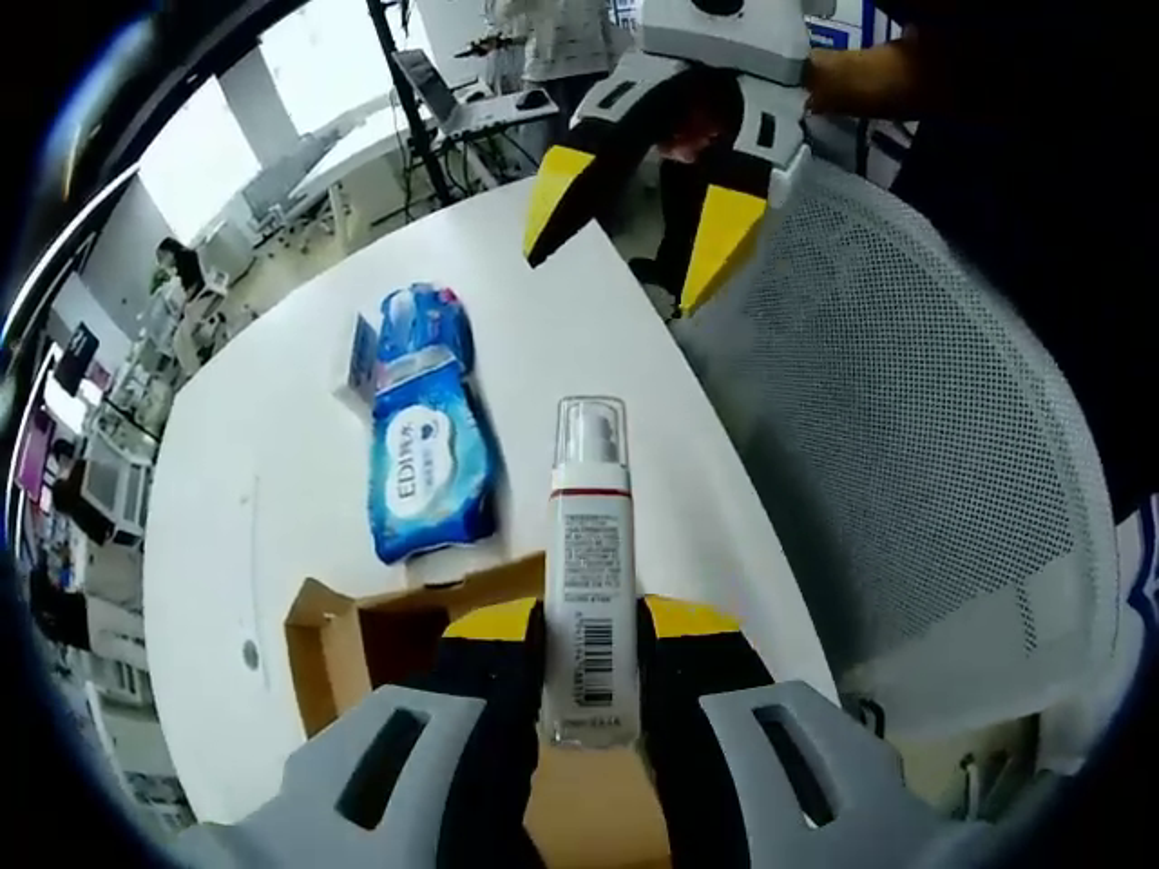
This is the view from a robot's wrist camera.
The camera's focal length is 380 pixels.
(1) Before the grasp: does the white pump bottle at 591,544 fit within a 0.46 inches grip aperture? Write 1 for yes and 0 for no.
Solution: 0
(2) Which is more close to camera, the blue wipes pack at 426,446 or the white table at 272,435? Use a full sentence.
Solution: The blue wipes pack at 426,446 and the white table at 272,435 differ in depth, and the closer of them is the blue wipes pack.
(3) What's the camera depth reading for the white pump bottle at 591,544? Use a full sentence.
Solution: Measured from the camera, the white pump bottle at 591,544 is 4.3 inches away.
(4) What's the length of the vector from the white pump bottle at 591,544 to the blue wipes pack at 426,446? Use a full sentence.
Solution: The white pump bottle at 591,544 and the blue wipes pack at 426,446 sit about 9.9 inches from each other.
